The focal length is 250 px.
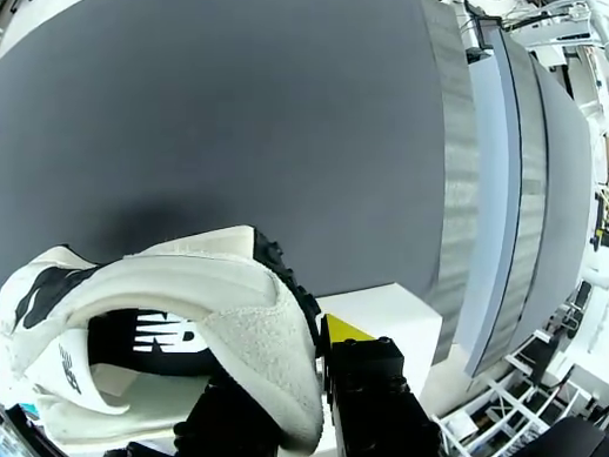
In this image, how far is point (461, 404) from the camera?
2.236 meters

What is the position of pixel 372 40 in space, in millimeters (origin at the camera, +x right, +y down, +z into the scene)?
(123, -345, 348)

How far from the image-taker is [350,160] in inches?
15.17

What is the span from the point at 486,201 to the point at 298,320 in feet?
2.825

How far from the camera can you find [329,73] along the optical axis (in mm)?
348

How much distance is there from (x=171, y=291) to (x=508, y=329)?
1109 millimetres

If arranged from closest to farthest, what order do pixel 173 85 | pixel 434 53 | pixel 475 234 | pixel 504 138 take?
pixel 173 85
pixel 434 53
pixel 475 234
pixel 504 138

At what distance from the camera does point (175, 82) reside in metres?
0.298

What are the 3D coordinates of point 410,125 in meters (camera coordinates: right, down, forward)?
(0.194, -0.188, 0.397)

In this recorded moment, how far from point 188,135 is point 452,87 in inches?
20.57

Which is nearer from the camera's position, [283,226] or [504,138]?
[283,226]

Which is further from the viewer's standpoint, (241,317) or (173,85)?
(173,85)

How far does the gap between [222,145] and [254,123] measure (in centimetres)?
5.7

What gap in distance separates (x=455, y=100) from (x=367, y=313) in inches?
18.32

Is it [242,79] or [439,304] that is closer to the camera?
[242,79]

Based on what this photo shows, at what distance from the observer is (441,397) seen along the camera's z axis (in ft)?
6.562

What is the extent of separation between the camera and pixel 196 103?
0.315 m

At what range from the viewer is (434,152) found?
41.8 centimetres

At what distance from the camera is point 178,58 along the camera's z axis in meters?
0.289

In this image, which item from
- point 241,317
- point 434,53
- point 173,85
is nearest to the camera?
point 241,317

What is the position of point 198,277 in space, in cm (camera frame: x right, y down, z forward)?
(-3.9, 1.8, 8.4)

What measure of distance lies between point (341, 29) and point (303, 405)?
49.3 centimetres

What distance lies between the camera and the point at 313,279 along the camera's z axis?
41.2 cm
